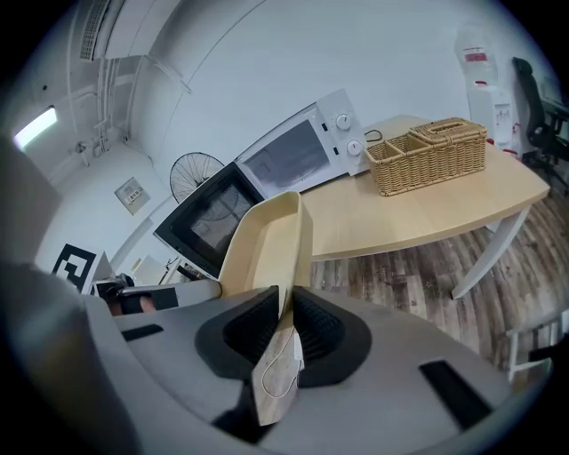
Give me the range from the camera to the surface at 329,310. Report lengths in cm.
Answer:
6.8
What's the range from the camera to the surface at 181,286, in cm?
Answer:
11.5
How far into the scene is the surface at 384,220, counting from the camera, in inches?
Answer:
9.5
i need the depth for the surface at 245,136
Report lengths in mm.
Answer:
1133
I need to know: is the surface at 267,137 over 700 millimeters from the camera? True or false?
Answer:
false
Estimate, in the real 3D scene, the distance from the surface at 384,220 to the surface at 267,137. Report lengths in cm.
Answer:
41.2
